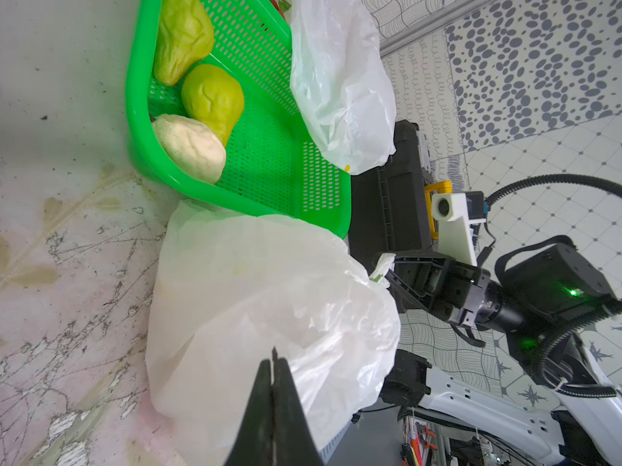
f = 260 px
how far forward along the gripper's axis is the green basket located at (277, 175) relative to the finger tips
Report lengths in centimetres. Roughly 38.9 centimetres.
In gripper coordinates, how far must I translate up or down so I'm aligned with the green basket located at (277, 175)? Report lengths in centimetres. Shift 4.6 centimetres down.
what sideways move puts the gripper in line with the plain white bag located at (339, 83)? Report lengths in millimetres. 108 millimetres to the right.
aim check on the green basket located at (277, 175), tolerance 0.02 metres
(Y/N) N
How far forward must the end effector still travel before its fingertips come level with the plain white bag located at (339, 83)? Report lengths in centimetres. 41.4 centimetres ahead.
